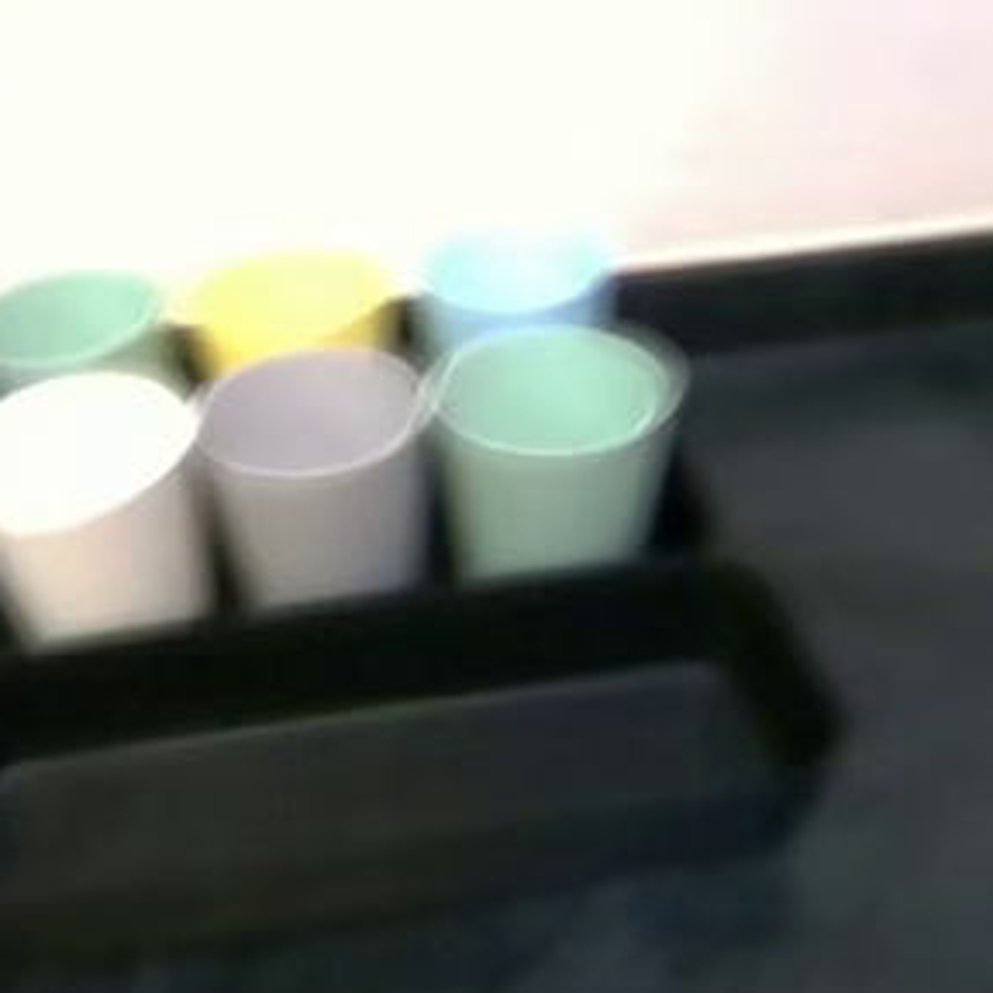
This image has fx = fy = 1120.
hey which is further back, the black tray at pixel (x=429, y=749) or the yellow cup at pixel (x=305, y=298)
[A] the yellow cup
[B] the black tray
A
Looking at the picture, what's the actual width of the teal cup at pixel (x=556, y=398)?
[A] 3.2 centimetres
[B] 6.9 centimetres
B
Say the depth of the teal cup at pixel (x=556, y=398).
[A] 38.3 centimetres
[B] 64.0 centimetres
A
